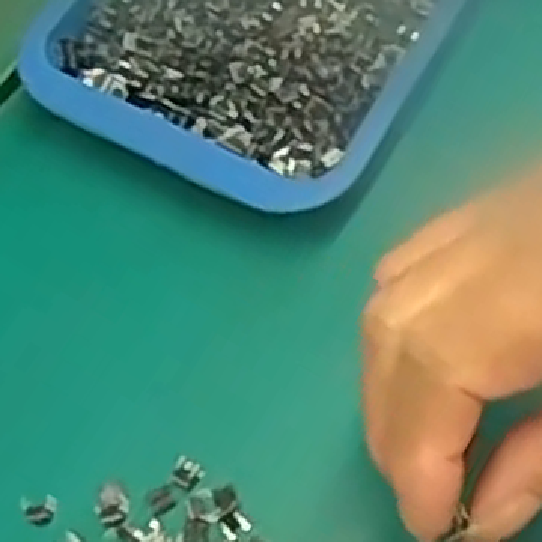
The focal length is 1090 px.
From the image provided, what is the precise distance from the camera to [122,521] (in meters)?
0.303

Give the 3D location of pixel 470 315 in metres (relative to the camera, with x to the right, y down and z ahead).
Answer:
(0.038, 0.008, 0.203)

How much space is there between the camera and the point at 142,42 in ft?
1.136

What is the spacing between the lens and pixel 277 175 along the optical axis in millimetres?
320

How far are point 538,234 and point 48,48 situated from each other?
200mm

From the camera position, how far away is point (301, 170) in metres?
0.327

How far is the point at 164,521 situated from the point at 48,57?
14.9 cm

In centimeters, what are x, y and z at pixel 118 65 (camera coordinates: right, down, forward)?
(-4.8, -6.5, 35.2)

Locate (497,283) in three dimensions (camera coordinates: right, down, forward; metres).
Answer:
(0.043, 0.002, 0.204)

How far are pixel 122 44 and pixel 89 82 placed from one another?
1.6 cm

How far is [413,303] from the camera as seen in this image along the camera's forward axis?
21.6 centimetres

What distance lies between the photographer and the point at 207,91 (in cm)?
34.1

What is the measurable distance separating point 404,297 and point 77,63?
0.178 meters

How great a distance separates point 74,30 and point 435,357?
204 mm

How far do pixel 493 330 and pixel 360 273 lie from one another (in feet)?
0.506

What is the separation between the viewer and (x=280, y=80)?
33.1 centimetres

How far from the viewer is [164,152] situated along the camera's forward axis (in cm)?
32.8

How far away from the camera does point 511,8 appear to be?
344 mm
